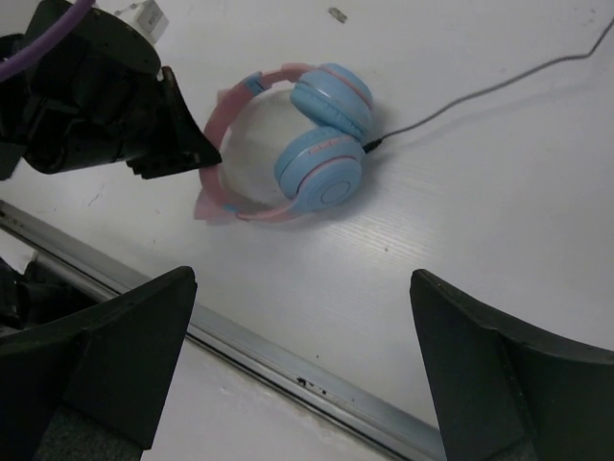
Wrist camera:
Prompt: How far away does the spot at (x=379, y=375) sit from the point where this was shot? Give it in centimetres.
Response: Somewhere near 36.1 centimetres.

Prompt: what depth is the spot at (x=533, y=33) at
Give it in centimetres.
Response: Roughly 36.2 centimetres from the viewpoint.

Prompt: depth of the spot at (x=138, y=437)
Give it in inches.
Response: It's about 4.1 inches away.

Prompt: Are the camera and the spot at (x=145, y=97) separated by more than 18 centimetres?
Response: yes

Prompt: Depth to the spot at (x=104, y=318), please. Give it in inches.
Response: The depth is 3.6 inches.

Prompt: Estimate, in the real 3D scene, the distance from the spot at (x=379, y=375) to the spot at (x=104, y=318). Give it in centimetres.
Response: ~31.6 centimetres

